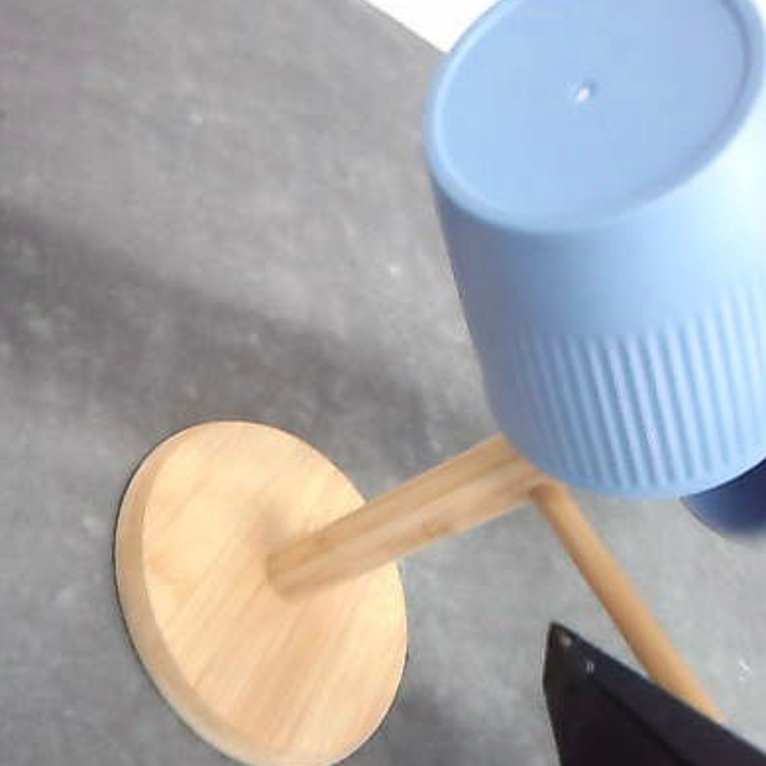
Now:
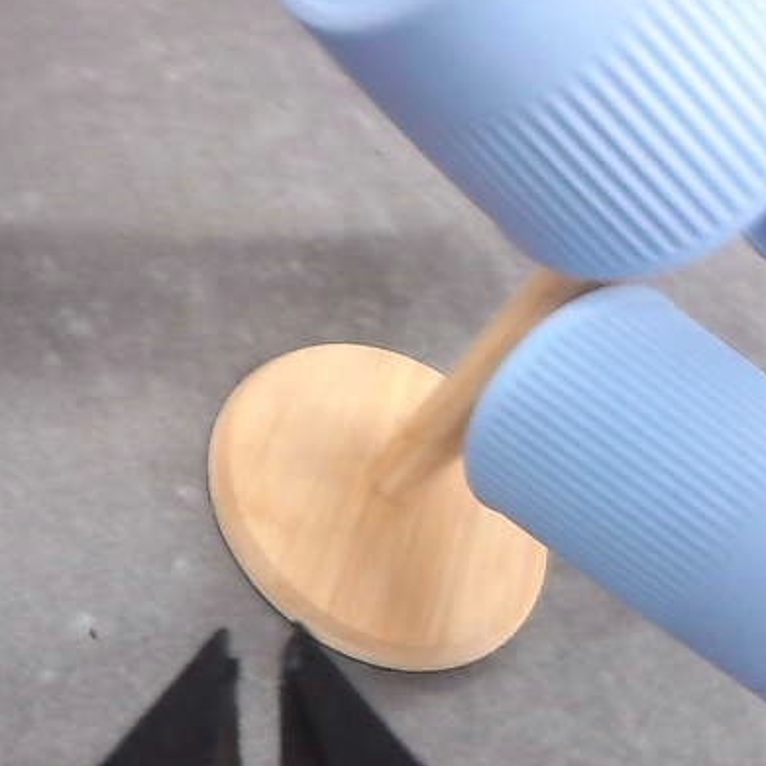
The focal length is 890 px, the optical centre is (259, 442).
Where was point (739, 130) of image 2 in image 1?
[749, 420]
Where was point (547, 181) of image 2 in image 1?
[582, 400]
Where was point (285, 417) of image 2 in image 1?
[208, 483]
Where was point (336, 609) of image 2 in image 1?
[202, 687]
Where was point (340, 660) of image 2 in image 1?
[189, 738]
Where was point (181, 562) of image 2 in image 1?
[67, 594]
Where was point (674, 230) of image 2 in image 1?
[663, 478]
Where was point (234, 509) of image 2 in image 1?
[136, 557]
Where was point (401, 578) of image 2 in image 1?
[268, 673]
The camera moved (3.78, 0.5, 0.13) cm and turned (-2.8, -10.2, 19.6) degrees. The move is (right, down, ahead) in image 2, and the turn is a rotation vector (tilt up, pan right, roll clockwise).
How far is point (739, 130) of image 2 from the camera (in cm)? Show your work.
Same point in image 1: (749, 420)
Lens distortion: small
Without the rotation = (749, 420) rotated by (2.8, 10.2, -19.6) degrees = (932, 157)
Shift in x = 932 - 739 = 193 px
Pixels from centre = 932 - 259 = 673 px
Depth = (focal length * move right - pixels from centre * move ahead) / shift = (890 * 3.78 - 673 * 0.13) / 193 = (3364.2 - 87.49) / 193 = 3276.71 / 193 = 17.0 cm
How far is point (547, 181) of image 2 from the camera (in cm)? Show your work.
Same point in image 1: (582, 400)
Lens distortion: small
Without the rotation = (582, 400) rotated by (2.8, 10.2, -19.6) degrees = (731, 207)
Shift in x = 731 - 547 = 184 px
Pixels from centre = 731 - 259 = 472 px
Depth = (focal length * move right - pixels from centre * move ahead) / shift = (890 * 3.78 - 472 * 0.13) / 184 = (3364.2 - 61.36) / 184 = 3302.84 / 184 = 18.0 cm
